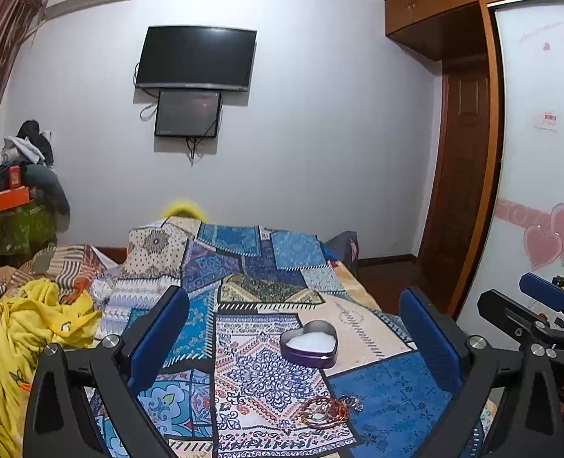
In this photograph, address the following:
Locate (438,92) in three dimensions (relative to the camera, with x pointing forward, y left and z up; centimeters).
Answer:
(177.9, -147.4, 128.0)

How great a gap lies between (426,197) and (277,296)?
2.110 metres

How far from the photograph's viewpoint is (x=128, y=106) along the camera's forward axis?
1.241 meters

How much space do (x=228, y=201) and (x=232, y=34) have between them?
3.685ft

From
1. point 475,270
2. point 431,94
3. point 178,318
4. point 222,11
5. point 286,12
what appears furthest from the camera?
point 431,94

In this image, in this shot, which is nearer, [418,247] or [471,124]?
[471,124]

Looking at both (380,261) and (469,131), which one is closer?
(469,131)

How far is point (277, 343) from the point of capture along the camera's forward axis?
0.431m

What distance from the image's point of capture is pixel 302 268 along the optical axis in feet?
2.996

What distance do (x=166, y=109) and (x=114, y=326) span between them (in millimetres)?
1260

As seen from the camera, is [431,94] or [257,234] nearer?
[257,234]

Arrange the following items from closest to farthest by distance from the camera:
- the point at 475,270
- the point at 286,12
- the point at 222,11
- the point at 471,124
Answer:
the point at 475,270 → the point at 222,11 → the point at 286,12 → the point at 471,124

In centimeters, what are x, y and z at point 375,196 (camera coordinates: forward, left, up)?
(195.8, -77.3, 26.8)

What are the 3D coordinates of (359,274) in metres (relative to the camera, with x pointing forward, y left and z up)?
(2.017, -0.647, -0.383)

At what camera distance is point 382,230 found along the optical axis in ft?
6.893

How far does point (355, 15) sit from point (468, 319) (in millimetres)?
2294

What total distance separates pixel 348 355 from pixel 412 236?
7.249 ft

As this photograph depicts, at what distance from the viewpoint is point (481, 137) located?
1417 mm

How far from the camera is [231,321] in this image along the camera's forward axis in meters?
0.473

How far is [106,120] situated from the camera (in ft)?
4.002

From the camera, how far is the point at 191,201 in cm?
156.8

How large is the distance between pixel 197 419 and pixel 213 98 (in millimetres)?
1528

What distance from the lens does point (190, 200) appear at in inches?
61.67
